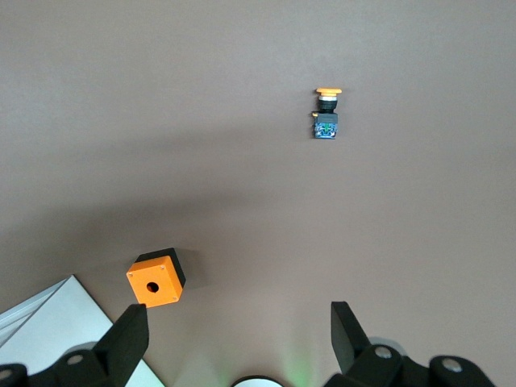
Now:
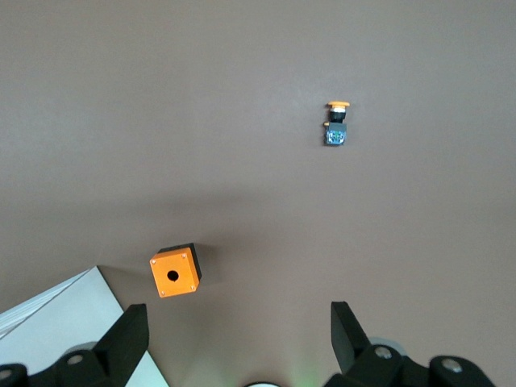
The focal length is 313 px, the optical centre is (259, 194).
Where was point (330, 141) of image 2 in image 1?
[319, 135]
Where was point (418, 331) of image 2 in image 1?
[415, 326]
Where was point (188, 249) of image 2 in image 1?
[167, 258]
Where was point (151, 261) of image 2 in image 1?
[128, 273]
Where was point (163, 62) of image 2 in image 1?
[119, 47]
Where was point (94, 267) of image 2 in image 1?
[71, 276]
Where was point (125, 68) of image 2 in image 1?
[75, 56]
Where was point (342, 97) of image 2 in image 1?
[333, 81]
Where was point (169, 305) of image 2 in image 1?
[155, 310]
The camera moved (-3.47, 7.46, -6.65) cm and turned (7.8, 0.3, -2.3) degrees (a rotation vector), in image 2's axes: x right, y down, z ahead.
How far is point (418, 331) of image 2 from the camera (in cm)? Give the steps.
Same point in image 1: (415, 326)
Lens distortion: small
Corrected for the turn = (415, 326) rotated by (-7.8, -0.3, 2.3) degrees = (417, 386)
Disparity in y = 386 - 331 = 55 px
Pixels from centre = 386 - 194 = 192 px
Depth = (focal length · move down - pixels from centre · move ahead) / disparity = (313 · 7.46 - 192 · (-6.65)) / 55 = (2334.98 - (-1276.8)) / 55 = 3611.78 / 55 = 65.7 cm
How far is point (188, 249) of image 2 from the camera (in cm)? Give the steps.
Same point in image 1: (167, 258)
Lens distortion: small
Corrected for the turn = (167, 258) rotated by (-7.8, -0.3, 2.3) degrees = (158, 300)
Disparity in y = 300 - 249 = 51 px
Pixels from centre = 300 - 194 = 106 px
Depth = (focal length · move down - pixels from centre · move ahead) / disparity = (313 · 7.46 - 106 · (-6.65)) / 51 = (2334.98 - (-704.9)) / 51 = 3039.88 / 51 = 59.6 cm
